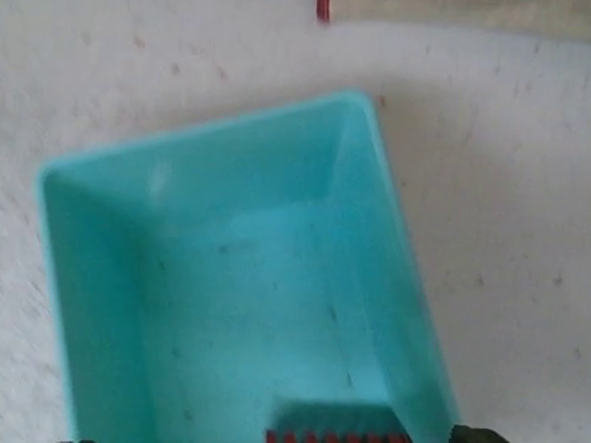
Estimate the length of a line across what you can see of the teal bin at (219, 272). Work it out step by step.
Real size ≈ 10.5 cm
Opposite edges: (66, 386), (437, 344)
Size in the image = √((437 − 66)² + (386 − 344)²) = 373 px
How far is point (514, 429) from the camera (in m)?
0.21
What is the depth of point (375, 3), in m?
0.24
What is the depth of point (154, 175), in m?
0.19
